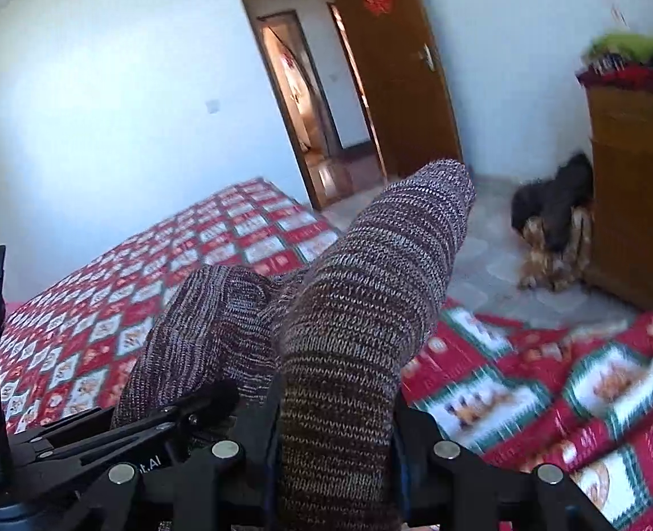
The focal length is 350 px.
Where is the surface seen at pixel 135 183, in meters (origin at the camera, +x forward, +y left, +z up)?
(2.132, 1.319, 0.584)

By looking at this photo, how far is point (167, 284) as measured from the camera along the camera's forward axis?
0.730 m

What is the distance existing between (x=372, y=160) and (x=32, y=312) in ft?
11.877

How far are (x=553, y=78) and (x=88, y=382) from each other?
6.667 feet

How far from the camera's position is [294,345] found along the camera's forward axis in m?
0.095

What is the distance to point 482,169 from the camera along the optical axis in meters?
2.078

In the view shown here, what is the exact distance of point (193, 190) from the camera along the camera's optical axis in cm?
230.6

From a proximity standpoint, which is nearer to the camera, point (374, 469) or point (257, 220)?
point (374, 469)

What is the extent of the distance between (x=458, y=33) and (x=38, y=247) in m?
3.134

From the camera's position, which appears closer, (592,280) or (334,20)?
(592,280)

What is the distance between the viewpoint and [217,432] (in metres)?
0.142

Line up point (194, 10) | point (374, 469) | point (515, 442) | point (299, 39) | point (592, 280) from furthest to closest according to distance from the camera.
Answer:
point (299, 39) > point (194, 10) > point (592, 280) > point (515, 442) > point (374, 469)

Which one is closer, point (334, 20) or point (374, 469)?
point (374, 469)

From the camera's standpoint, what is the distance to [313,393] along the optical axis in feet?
0.281

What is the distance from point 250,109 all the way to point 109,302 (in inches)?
75.84

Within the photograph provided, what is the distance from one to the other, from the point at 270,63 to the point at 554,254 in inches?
86.55

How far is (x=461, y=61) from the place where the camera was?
1.761 metres

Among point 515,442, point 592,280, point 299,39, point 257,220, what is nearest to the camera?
point 515,442

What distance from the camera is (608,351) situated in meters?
0.223

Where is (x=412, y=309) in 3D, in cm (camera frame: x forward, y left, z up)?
(10.1, -2.5, -1.3)

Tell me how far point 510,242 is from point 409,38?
147.4 cm

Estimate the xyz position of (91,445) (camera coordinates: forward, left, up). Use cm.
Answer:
(10.0, 9.2, -6.7)

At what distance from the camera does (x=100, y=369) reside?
0.511 m
